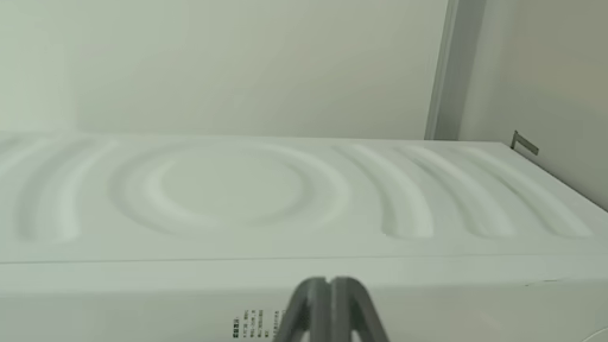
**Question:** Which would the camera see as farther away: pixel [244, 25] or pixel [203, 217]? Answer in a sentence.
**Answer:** Pixel [244, 25], it's more distant.

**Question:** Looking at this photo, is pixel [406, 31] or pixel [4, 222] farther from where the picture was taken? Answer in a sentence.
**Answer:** My answer is pixel [406, 31].

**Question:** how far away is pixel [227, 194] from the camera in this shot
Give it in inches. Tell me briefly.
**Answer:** 27.2 inches, roughly.

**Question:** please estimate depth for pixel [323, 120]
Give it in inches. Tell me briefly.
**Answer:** About 43.5 inches.

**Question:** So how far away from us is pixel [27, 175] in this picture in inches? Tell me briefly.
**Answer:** 27.0 inches.

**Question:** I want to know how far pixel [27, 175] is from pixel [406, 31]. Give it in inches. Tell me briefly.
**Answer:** Just about 26.3 inches.

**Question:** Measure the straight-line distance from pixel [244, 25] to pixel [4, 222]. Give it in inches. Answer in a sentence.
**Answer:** The distance is about 22.7 inches.

